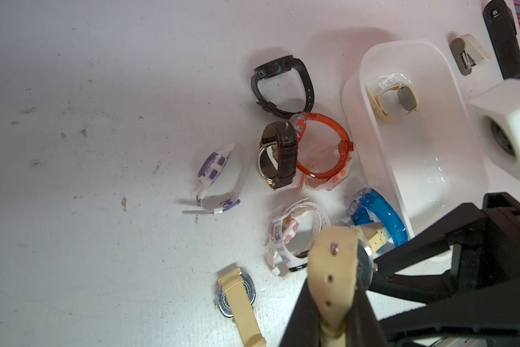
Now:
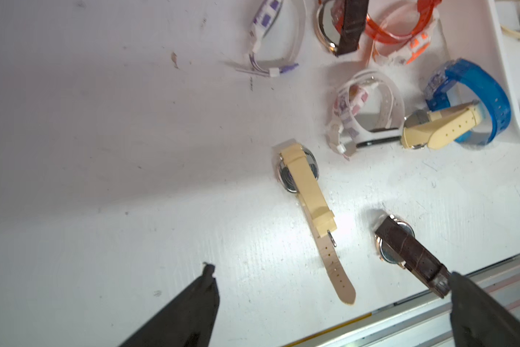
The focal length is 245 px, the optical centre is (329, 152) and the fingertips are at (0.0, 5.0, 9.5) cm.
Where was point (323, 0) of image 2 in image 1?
[264, 145]
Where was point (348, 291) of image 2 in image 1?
out of view
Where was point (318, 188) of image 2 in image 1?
[252, 313]
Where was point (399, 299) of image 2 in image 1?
out of view
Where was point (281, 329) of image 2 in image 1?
out of view
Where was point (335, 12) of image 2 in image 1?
[274, 156]
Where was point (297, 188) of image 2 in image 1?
[233, 314]
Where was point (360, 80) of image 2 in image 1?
[292, 212]
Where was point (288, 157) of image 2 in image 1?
[226, 285]
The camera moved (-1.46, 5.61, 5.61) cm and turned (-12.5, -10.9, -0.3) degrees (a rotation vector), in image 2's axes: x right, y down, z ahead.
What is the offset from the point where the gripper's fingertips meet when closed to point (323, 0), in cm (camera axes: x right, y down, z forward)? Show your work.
Match in image 1: (264, 145)
Lens distortion: small, but non-square pixels can throw off triangulation
Depth ≈ 20.5 cm
Right of the camera ≈ -0.6 cm
Down from the camera ≈ -11.9 cm
From the fingertips = (right, down, depth) - fingertips = (-0.6, -11.9, 20.5) - (0.0, 5.0, 9.5) = (-0.6, -16.9, 11.0) cm
Would the fingertips close on that exact spot? no
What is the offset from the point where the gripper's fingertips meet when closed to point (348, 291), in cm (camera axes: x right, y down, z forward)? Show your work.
Match in image 1: out of view, so can't triangulate
Depth ≈ 21.2 cm
Right of the camera ≈ 1.7 cm
Down from the camera ≈ 11.3 cm
From the fingertips = (right, down, depth) - fingertips = (1.7, 11.3, 21.2) - (0.0, 5.0, 9.5) = (1.7, 6.3, 11.7) cm
Would the fingertips close on that exact spot? no
